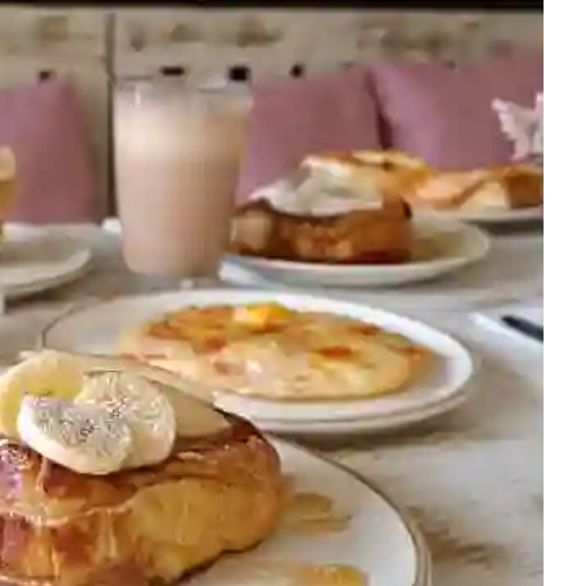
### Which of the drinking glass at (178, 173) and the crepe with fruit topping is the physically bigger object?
The crepe with fruit topping is physically larger.

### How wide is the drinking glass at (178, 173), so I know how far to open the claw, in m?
Just about 0.08 meters.

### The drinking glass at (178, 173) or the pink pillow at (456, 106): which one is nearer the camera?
Looks like the drinking glass.

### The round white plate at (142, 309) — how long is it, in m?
Roughly 0.24 meters.

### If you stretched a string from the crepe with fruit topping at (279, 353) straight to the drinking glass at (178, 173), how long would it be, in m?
Around 0.29 meters, point to point.

